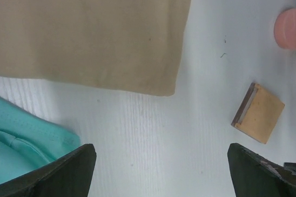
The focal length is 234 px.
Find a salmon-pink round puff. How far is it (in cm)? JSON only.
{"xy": [292, 27], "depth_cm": 31.6}
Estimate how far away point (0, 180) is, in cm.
20.7
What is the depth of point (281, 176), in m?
0.089
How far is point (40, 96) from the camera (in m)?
0.227
